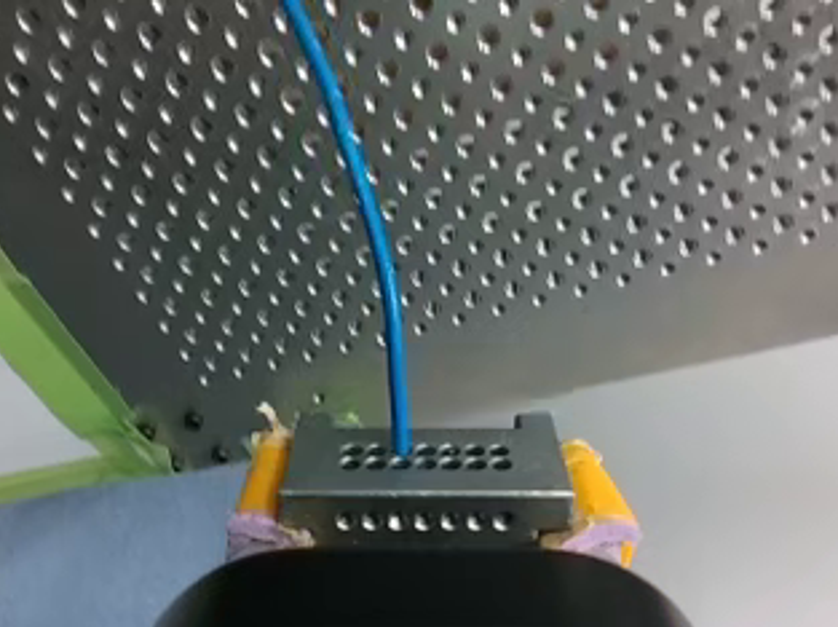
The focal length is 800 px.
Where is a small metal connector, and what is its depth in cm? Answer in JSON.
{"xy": [421, 505], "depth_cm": 12.2}
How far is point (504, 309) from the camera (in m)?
0.390
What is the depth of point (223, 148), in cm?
33.3
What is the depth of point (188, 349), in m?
0.410
